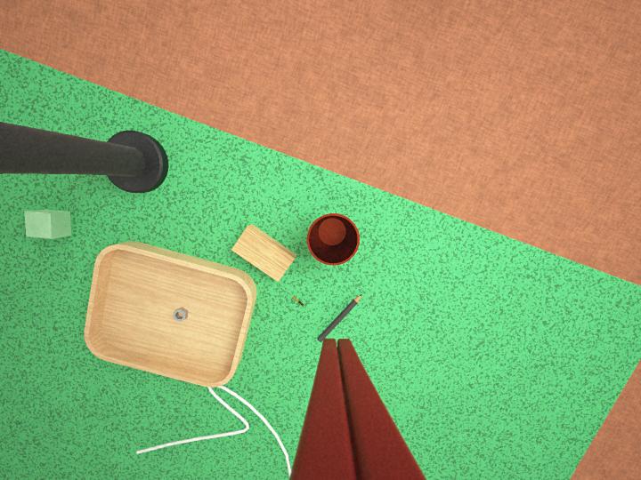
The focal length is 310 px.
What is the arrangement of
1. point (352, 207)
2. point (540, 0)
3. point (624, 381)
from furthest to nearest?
point (540, 0) > point (624, 381) > point (352, 207)

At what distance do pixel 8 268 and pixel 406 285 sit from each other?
0.65m

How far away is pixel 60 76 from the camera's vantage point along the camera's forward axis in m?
0.45

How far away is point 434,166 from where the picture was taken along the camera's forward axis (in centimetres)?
131.9

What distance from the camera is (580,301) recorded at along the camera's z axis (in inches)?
19.38

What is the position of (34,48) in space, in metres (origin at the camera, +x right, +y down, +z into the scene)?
(-1.180, -0.791, 1.271)

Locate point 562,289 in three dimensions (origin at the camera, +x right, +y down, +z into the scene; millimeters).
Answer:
(384, 78, 490)

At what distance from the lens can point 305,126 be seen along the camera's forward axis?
1.30 meters

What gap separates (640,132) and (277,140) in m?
1.51

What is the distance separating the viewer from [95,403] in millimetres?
539

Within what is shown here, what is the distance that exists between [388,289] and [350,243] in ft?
0.38

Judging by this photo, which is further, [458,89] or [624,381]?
[458,89]

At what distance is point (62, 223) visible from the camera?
0.47m

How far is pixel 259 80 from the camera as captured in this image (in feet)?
4.18

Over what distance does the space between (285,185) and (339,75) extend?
3.285 ft

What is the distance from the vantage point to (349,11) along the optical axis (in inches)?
48.27

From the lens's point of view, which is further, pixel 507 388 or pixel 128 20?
pixel 128 20
